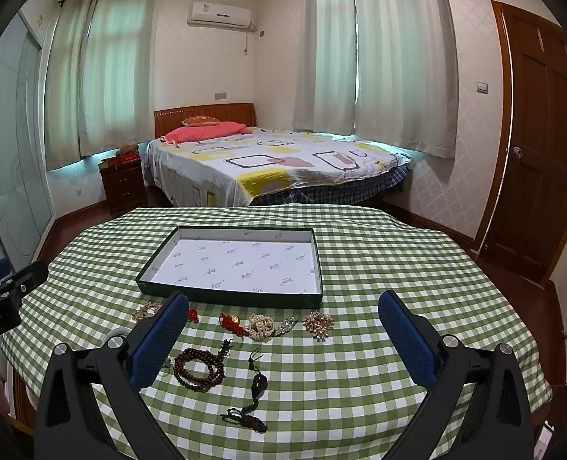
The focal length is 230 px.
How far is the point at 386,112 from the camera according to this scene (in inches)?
58.96

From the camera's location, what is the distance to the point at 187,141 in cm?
198.1

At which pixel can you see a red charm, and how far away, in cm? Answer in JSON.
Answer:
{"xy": [232, 322], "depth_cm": 31.7}

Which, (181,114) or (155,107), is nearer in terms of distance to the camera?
(155,107)

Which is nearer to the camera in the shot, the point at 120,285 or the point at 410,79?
the point at 120,285

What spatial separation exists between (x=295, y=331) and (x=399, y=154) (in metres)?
1.717

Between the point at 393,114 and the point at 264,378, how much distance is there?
1.833m

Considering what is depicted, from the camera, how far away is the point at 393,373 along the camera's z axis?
0.784 ft

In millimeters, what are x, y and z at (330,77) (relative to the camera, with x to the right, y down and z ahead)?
(438, -1409, 1749)

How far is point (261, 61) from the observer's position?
2436 millimetres

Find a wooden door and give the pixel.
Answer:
(537, 138)

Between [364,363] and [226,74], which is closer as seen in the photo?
[364,363]

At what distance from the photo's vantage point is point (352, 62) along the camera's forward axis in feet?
5.065

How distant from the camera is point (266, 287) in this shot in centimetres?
39.9

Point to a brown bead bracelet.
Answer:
(198, 369)

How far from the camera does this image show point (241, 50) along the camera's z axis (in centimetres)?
237.2

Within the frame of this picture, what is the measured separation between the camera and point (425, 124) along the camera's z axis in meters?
1.309

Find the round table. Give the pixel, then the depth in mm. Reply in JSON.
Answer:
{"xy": [396, 250], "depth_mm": 505}

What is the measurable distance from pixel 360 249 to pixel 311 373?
1.067ft

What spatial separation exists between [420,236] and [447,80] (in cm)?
136.0

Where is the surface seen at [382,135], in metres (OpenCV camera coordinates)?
(0.791, -0.753, 1.607)

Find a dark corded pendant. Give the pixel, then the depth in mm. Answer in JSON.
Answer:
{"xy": [256, 387], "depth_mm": 232}
